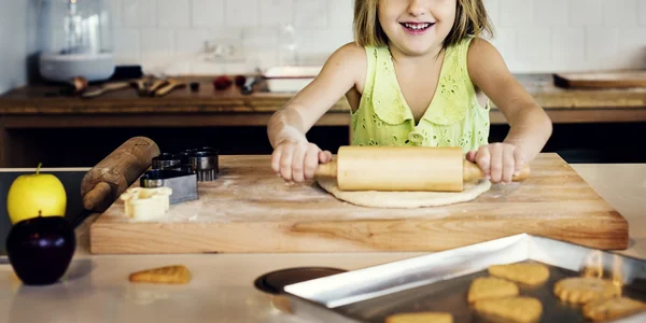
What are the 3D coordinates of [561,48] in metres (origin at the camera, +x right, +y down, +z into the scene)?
(0.95, -0.45, 3.45)

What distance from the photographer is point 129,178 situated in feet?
5.35

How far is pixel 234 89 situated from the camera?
10.1ft

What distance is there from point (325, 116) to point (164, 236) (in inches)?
63.3

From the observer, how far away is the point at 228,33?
3.46m

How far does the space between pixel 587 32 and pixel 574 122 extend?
0.73 metres

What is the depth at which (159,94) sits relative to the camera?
2895 millimetres

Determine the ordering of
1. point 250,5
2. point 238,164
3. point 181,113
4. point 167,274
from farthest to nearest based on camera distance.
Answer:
point 250,5 → point 181,113 → point 238,164 → point 167,274

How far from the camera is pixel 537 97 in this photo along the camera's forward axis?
2.82m

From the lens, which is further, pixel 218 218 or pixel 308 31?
pixel 308 31

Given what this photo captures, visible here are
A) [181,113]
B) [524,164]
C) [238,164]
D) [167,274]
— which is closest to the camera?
[167,274]

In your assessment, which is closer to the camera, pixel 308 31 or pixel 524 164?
pixel 524 164

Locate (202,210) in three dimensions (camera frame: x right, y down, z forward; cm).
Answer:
(-19, 8, 137)

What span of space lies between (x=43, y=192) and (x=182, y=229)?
24 cm

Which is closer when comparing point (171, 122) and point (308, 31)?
point (171, 122)

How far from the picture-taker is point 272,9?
11.3 feet

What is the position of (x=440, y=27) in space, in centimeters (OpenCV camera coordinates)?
(26, -30, 190)

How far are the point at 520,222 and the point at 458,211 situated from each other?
0.10 metres

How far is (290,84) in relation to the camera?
9.59 ft

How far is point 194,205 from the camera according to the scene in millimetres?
1397

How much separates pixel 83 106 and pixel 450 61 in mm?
1365

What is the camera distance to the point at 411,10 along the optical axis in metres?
1.85

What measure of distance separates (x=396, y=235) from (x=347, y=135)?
5.61 feet
